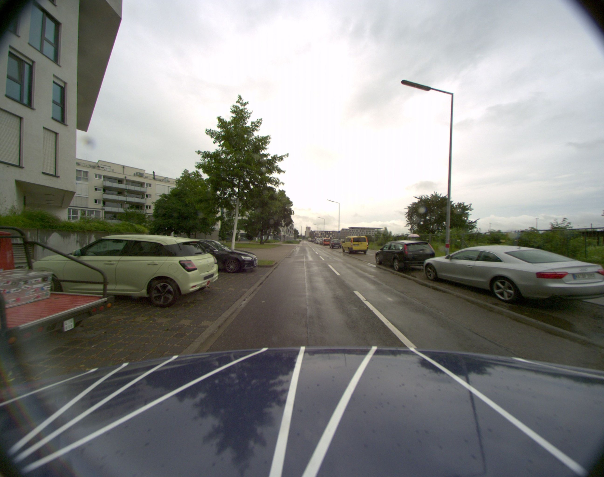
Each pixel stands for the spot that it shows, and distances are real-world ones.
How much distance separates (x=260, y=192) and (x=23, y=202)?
13481mm

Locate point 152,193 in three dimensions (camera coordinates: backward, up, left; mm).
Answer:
(-53739, 11948, 38317)

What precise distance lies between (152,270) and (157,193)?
2451 inches

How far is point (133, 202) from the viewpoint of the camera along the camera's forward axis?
166ft

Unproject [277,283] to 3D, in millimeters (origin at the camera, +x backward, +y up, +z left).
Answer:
(-8011, -1615, 964)

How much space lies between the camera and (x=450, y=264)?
7181mm

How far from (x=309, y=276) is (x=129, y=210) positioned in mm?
54317

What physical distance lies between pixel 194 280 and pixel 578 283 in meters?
8.18

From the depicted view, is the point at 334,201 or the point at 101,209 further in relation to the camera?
the point at 101,209

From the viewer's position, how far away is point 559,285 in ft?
14.9

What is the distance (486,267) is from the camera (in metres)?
5.98

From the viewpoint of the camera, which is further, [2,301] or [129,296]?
[129,296]

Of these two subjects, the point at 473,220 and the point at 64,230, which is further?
the point at 473,220

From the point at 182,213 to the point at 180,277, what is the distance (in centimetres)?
4126

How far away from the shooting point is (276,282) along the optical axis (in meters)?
8.23

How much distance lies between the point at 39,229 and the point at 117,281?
7.46 m

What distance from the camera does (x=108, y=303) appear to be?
4.39 m

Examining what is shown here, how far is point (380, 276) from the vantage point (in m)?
9.64

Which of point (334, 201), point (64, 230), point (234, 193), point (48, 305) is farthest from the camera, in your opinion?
point (334, 201)

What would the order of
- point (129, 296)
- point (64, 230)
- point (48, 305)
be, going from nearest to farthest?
point (48, 305) < point (129, 296) < point (64, 230)

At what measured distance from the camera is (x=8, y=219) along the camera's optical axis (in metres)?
7.91

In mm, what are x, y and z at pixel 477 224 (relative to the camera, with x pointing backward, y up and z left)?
(-39858, 3141, -32766)

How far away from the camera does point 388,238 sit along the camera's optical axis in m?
48.0
